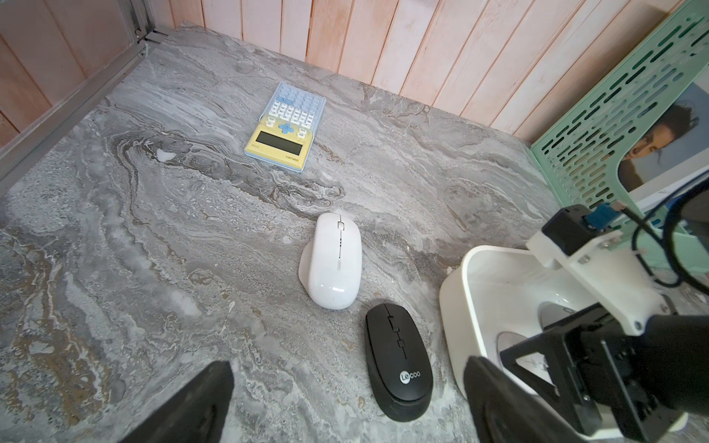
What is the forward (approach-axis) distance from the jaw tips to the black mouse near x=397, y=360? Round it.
That'd be 9 centimeters.
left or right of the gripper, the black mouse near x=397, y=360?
I'm going with right.
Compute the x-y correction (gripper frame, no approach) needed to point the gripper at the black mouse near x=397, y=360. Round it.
Move the gripper 5 centimeters to the right and 12 centimeters down.
